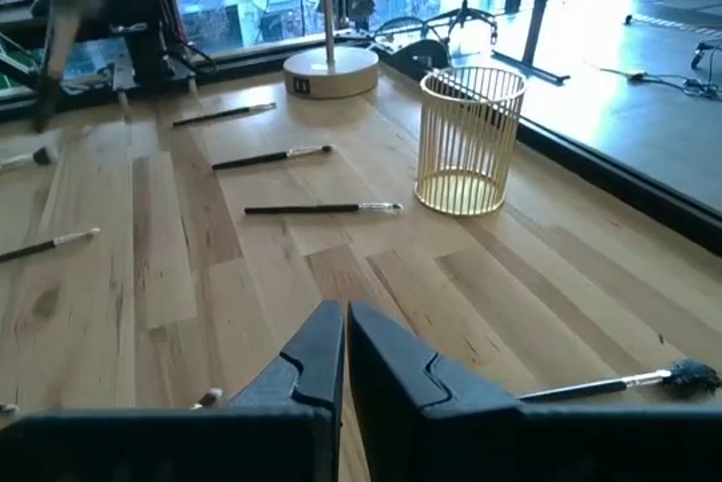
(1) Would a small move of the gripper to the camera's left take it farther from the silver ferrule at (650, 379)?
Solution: yes
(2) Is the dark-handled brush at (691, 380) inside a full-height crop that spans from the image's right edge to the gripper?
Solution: yes
